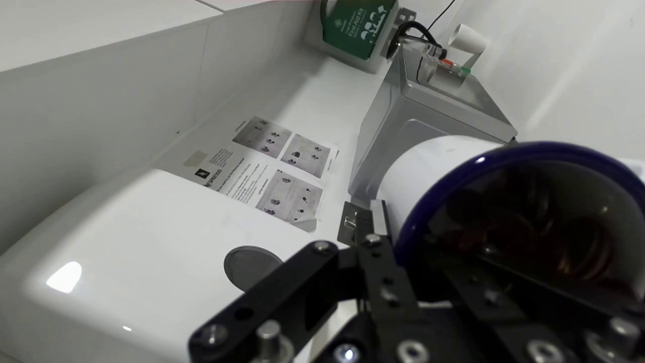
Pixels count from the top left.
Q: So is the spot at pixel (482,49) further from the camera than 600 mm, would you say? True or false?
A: True.
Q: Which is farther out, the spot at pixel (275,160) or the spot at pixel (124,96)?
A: The spot at pixel (275,160) is more distant.
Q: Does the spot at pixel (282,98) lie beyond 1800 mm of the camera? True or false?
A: False.
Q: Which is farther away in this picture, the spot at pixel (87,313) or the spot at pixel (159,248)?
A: The spot at pixel (159,248) is deeper.
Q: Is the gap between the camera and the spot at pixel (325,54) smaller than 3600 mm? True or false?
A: True.
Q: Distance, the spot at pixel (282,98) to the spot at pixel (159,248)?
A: 856 mm or so.
